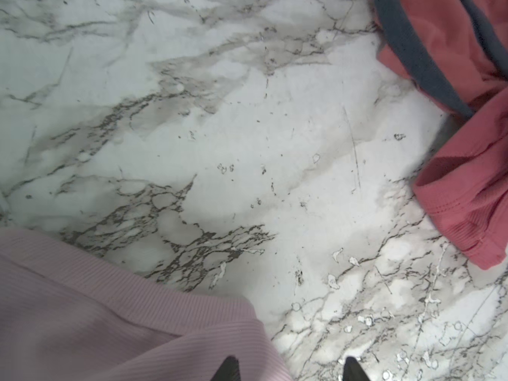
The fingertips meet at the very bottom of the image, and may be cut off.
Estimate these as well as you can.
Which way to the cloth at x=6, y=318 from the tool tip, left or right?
left

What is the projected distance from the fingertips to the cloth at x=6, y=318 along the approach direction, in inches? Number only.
1.1

